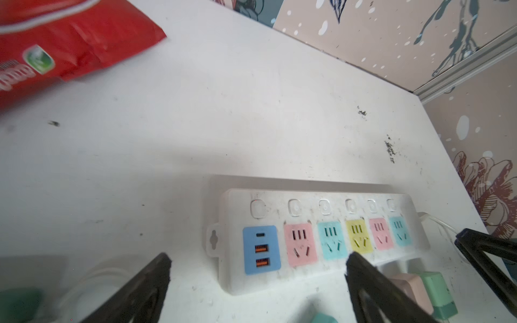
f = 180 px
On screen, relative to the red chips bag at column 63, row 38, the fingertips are lower.
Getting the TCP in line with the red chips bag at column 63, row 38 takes 0.16 meters left and 0.10 meters up.
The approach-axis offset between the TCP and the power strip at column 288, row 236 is 0.06 meters.
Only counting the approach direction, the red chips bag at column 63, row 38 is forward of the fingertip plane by 0.12 meters.
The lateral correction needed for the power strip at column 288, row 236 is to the right.
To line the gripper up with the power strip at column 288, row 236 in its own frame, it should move 0.03 meters right and 0.05 meters down.
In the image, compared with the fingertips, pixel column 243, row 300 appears lower.
